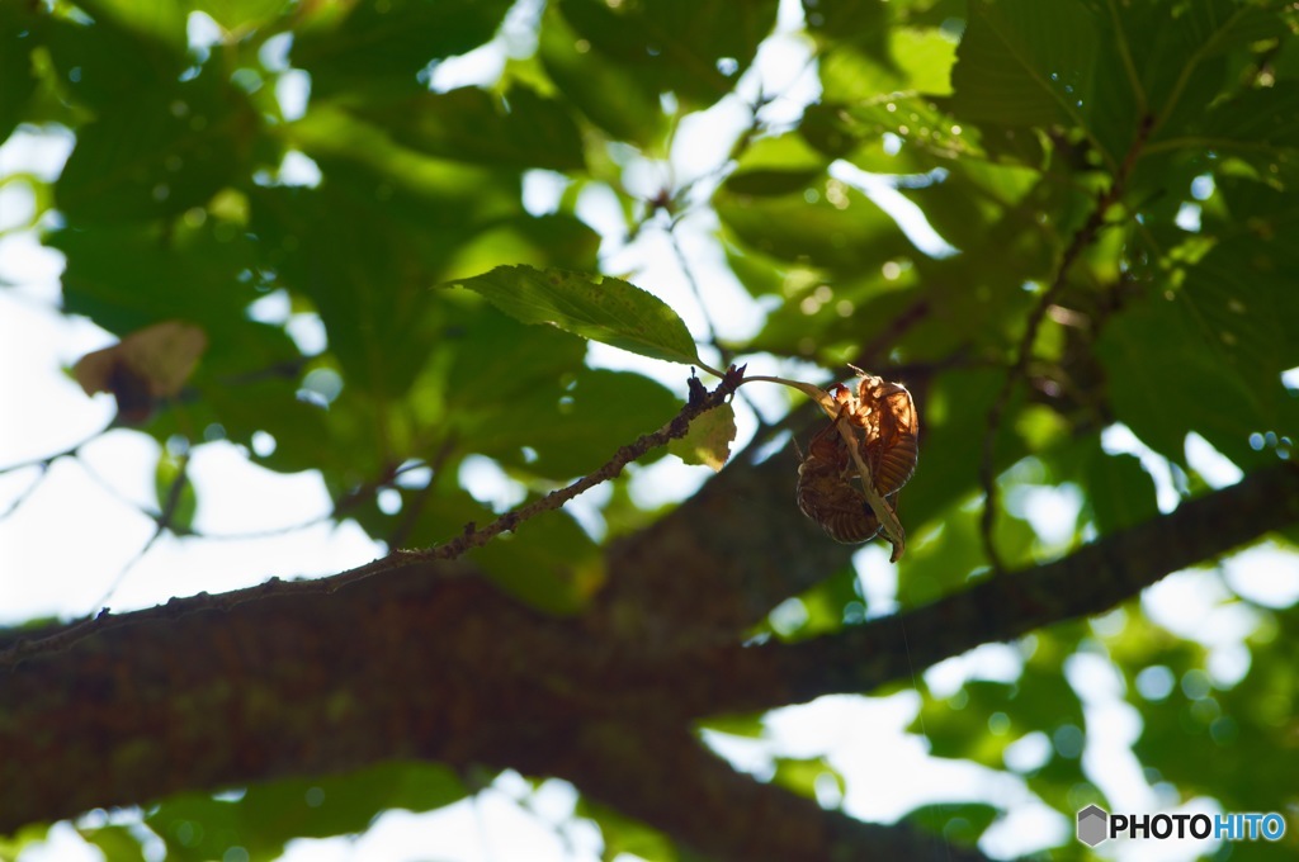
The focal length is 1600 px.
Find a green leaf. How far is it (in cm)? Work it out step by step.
Pixel: (587, 308)
Edges: (449, 282), (694, 341)
Apparent span = √((694 − 449)² + (341 − 282)²) = 252 px
Real span ≈ 5.4 cm
Distance from the camera = focal length × real span ÷ apparent span = 1600 × 5.4 ÷ 252 = 34.3 cm
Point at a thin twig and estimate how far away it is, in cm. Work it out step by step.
Pixel: (1030, 340)
Edges: (983, 550), (1147, 114)
Apparent span = √((1147 − 983)² + (550 − 114)²) = 466 px
Real span ≈ 13.2 cm
Distance from the camera = focal length × real span ÷ apparent span = 1600 × 13.2 ÷ 466 = 45.3 cm
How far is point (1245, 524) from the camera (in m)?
0.504
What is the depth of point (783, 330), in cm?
60.7
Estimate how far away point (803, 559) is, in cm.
61.3
